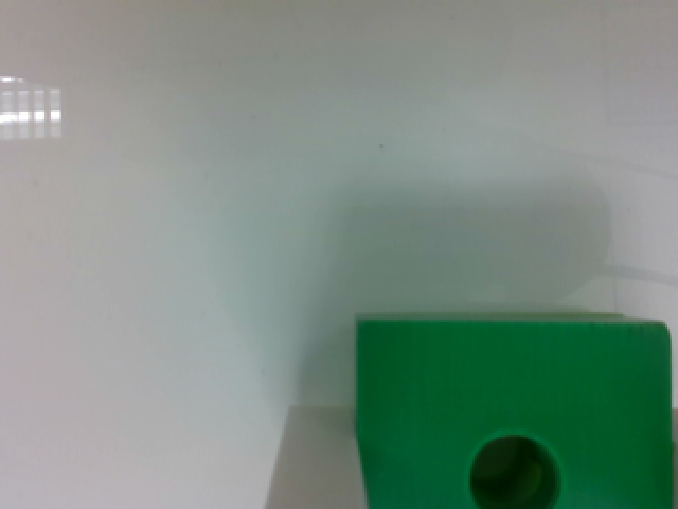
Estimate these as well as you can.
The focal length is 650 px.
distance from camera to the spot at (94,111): 15.8 cm
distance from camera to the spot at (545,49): 15.7 cm
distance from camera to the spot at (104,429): 15.8 cm
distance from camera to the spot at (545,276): 15.7 cm
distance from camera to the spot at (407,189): 15.7 cm
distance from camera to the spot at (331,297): 15.7 cm
